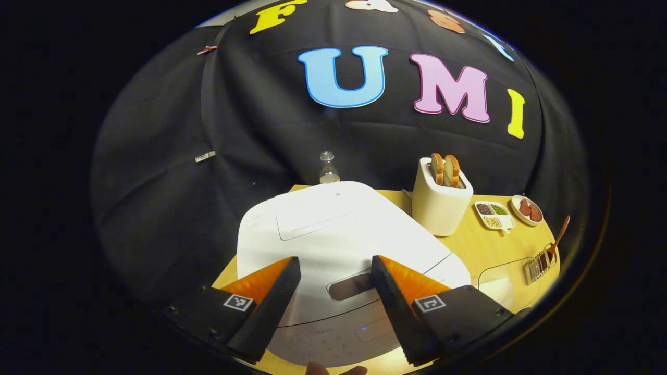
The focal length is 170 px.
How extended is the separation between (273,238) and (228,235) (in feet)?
2.528

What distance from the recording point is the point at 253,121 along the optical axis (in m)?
0.580

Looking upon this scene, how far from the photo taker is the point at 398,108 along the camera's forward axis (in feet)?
1.594

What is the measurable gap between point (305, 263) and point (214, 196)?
76.1 cm

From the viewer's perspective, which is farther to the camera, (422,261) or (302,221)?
(302,221)

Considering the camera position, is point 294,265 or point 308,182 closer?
point 294,265

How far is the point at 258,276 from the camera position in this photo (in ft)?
0.341

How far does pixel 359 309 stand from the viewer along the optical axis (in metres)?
0.110

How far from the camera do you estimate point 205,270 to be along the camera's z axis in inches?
22.24

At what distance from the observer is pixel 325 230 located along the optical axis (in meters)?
0.206

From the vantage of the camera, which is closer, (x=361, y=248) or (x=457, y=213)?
(x=361, y=248)

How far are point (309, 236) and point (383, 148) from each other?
19.47 inches

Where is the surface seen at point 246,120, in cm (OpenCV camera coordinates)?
(-37.5, -33.9, 58.0)

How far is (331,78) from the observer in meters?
0.464

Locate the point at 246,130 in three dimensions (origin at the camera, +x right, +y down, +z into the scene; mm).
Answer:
(-381, -293, 608)

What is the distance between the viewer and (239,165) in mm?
703

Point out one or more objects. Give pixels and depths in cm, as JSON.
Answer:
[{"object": "closed white plastic rice cooker", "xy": [333, 234], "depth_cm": 19.9}]

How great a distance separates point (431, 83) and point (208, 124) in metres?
0.958
